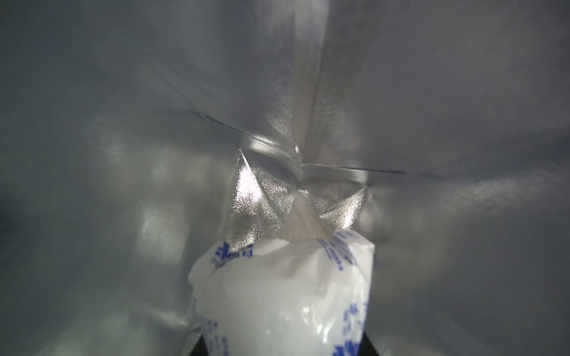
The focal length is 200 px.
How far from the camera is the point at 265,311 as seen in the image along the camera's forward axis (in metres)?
0.058

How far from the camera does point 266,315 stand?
2.27 inches

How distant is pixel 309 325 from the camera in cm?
5.9
